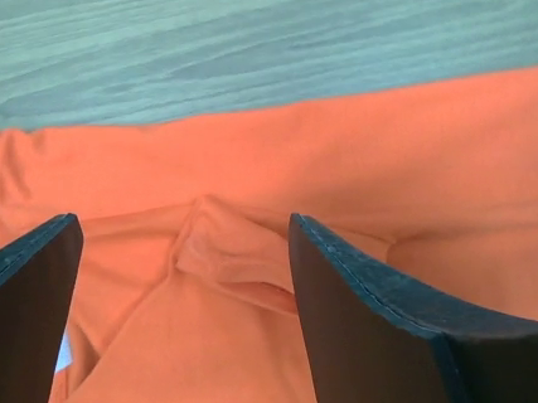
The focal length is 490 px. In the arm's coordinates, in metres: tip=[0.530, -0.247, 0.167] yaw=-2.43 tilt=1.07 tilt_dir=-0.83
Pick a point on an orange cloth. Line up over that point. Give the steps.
Orange cloth: at (466, 181)
Spot straight below the gripper: (205, 239)
Error right in the picture ≈ 0.149 m
Error up in the picture ≈ 0.032 m
Picture right, in the arm's axes = (cos(yaw), sin(yaw)) = (cos(-2.43), sin(-2.43)) = (-0.757, -0.653)
Picture up, in the arm's axes = (-sin(yaw), cos(yaw)) = (0.653, -0.757)
Move = error right * picture right + error up * picture up = 0.149 * (-0.757, -0.653) + 0.032 * (0.653, -0.757) = (-0.092, -0.122) m
Target = tip + move = (0.530, -0.247) + (-0.092, -0.122) = (0.438, -0.369) m
Distance to move = sqrt((-0.092)^2 + (-0.122)^2) = 0.153 m
Lined up before the move (within 0.02 m)? 0.153 >= 0.02, so no
